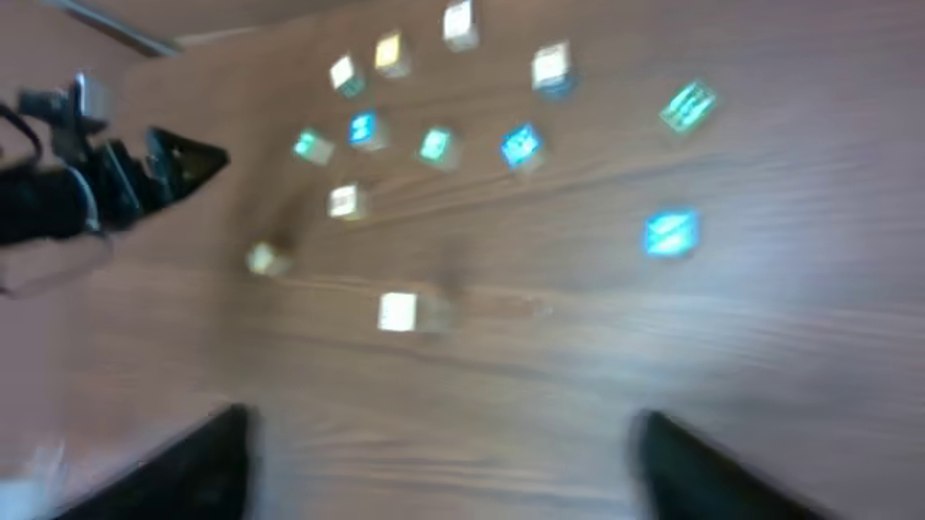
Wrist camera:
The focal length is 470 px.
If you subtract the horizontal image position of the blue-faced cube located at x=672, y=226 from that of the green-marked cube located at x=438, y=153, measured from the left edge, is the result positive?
No.
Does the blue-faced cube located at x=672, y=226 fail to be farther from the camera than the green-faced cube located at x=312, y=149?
Yes.
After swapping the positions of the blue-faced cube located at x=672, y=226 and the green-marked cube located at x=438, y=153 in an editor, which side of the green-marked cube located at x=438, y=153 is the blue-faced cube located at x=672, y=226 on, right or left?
Left.
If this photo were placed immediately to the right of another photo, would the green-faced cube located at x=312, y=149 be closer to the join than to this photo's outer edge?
Yes.
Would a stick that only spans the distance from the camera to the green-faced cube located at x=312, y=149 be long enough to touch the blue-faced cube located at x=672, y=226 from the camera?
Yes.
